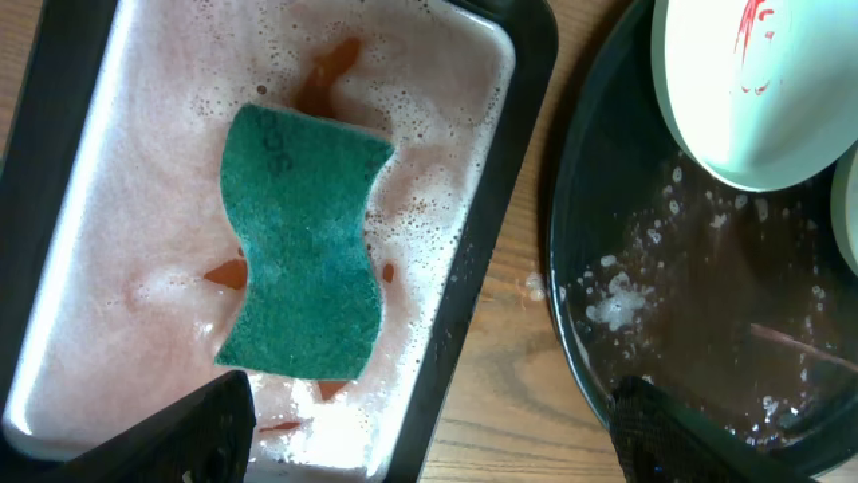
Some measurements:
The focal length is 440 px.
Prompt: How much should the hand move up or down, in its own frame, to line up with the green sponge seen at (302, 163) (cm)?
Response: It's 2.1cm up.

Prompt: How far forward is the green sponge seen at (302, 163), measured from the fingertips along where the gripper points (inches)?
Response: 4.3in more.

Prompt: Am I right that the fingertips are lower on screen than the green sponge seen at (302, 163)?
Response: Yes.

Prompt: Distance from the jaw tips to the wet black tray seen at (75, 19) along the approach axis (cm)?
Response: About 12.0cm, forward only.

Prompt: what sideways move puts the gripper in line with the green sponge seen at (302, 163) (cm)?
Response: It comes to 5.5cm to the left.

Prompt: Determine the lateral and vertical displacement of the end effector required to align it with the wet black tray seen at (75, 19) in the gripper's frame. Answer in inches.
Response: Shift 5.5in to the left and 3.0in up.

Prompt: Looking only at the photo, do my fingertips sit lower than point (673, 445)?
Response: No.

